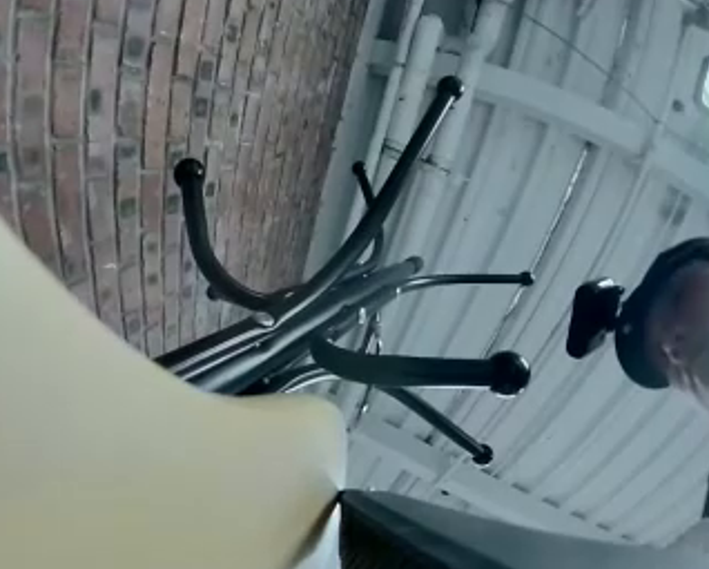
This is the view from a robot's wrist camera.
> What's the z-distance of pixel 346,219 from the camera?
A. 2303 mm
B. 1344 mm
B
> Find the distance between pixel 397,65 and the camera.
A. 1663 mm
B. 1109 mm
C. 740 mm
B
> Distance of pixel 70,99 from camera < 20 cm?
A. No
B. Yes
A
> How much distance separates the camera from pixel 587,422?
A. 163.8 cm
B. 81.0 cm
A
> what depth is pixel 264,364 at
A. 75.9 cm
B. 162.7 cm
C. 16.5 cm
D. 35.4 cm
C
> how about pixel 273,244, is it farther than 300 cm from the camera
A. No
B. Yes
A
